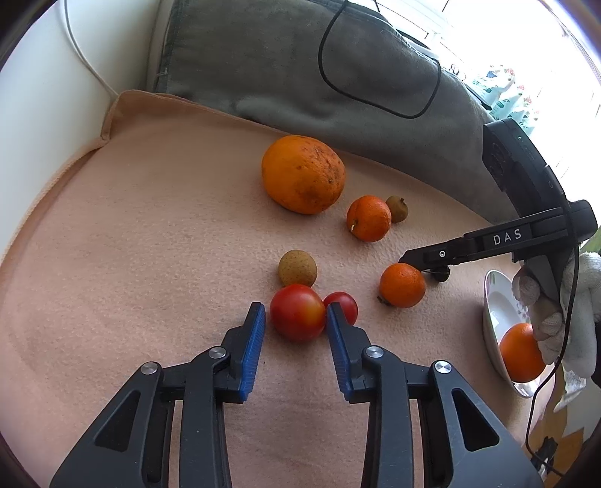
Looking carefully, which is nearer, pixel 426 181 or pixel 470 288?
pixel 470 288

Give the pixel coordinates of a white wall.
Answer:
(45,75)

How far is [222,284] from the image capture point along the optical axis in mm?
133

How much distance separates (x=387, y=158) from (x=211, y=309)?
0.278 m

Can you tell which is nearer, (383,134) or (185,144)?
(185,144)

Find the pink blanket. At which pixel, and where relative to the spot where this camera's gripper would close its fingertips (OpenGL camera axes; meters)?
[150,244], offset (-0.094, 0.038, 0.002)

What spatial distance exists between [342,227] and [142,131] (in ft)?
0.781

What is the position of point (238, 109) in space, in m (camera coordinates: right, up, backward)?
(-0.072, 0.173, -0.242)

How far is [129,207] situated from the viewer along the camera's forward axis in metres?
0.137

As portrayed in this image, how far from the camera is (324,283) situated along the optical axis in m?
0.163

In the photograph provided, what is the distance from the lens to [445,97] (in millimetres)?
208

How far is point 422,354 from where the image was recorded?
147mm

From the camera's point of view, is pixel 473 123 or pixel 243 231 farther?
pixel 473 123

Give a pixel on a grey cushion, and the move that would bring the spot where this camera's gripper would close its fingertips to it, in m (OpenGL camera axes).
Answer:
[301, 68], offset (0.006, 0.236, -0.068)

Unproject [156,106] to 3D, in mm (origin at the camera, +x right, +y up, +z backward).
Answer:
(-156, 160, -187)

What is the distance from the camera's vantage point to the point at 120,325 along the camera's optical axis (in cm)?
9.3

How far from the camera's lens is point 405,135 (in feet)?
0.803

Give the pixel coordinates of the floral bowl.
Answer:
(492, 319)

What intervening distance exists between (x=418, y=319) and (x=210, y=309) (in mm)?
162

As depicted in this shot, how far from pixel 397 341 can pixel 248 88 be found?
1.000ft

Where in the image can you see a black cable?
(373, 104)

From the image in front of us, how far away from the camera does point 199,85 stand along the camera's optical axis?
212 mm

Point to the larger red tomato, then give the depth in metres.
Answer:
(298,317), 0.115 metres
